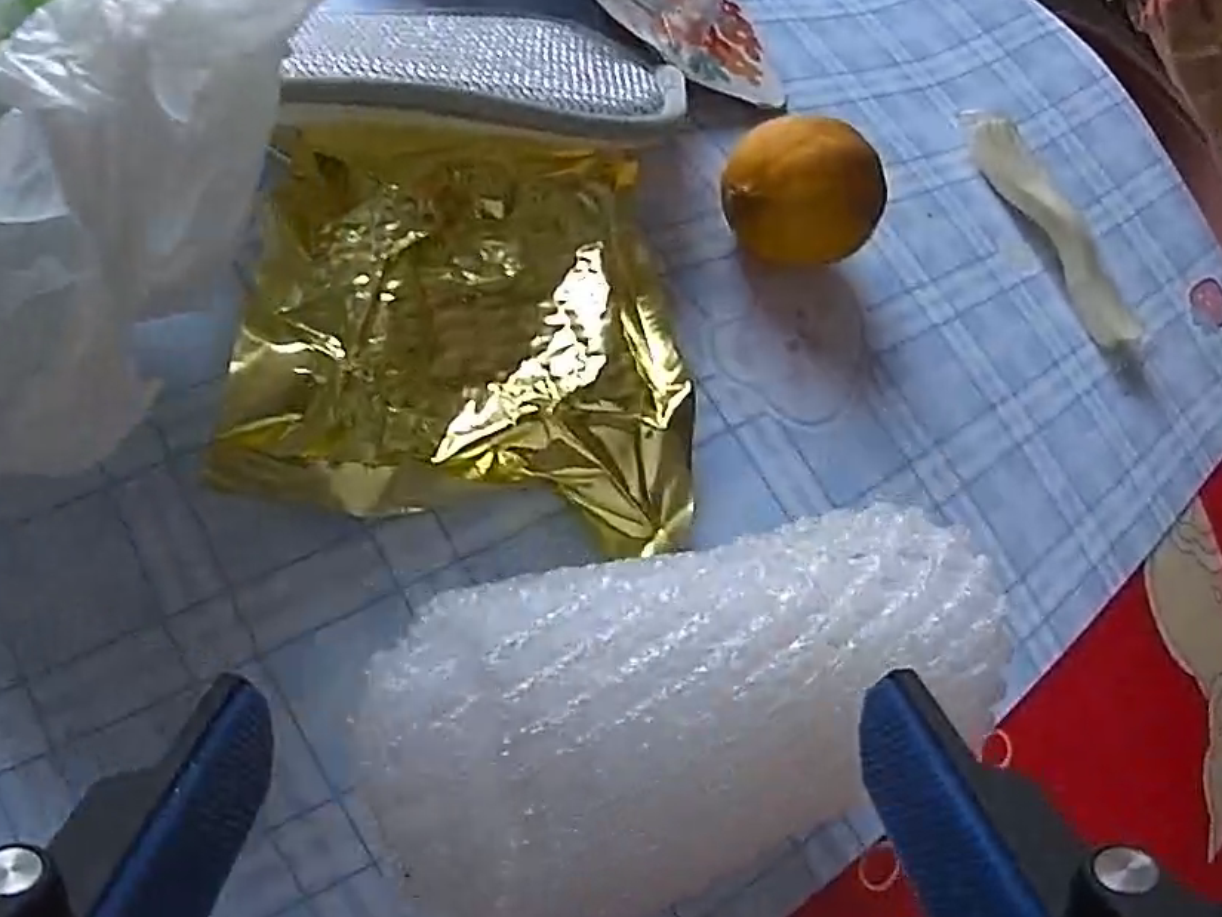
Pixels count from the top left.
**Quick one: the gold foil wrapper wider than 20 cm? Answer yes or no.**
no

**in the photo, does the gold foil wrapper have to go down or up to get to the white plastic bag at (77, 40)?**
up

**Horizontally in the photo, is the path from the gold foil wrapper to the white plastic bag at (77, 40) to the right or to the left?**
left

